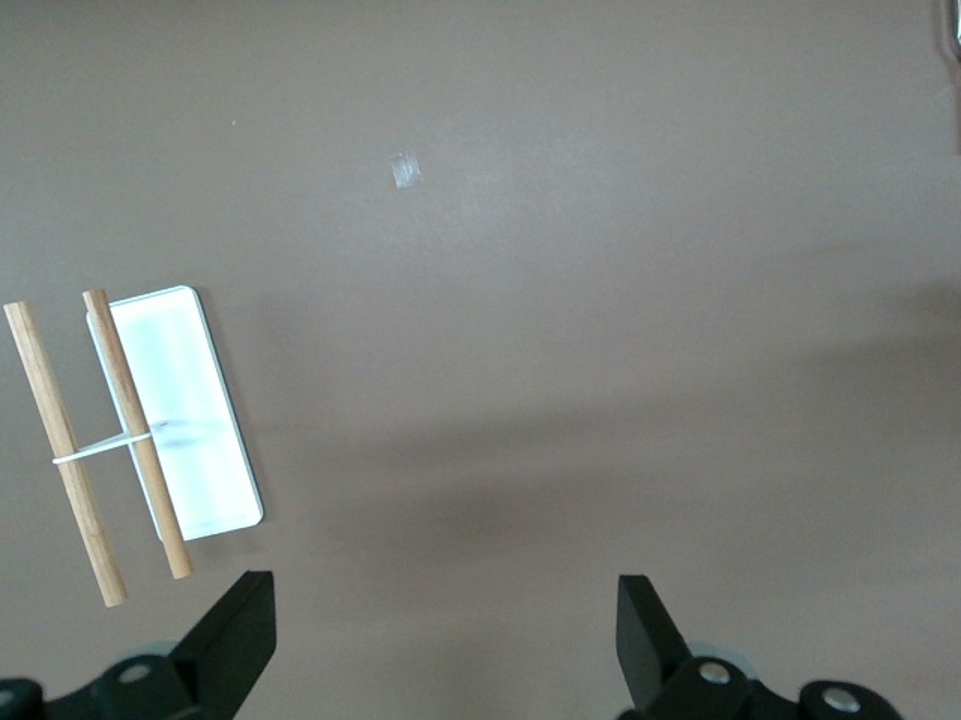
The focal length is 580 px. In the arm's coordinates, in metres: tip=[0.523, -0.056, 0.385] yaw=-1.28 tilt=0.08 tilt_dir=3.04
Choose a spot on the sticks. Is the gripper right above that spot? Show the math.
Sticks: pixel (59, 449)
Spot straight below the gripper: (486, 366)
Gap right in the image ~ -0.320 m
Gap up in the image ~ -0.037 m
Image right, in the arm's axes = (cos(yaw), sin(yaw)) = (cos(-1.28), sin(-1.28)) = (0.287, -0.958)
Image up, in the arm's axes = (-sin(yaw), cos(yaw)) = (0.958, 0.287)
Move = gap right * image right + gap up * image up = -0.320 * (0.287, -0.958) + (-0.037) * (0.958, 0.287) = (-0.127, 0.296) m
Goal = tip + move = (0.523, -0.056) + (-0.127, 0.296) = (0.396, 0.240) m
Distance to move = sqrt((-0.127)**2 + 0.296**2) = 0.322 m
Lined up (within 0.02 m)? 0.322 >= 0.02, so no
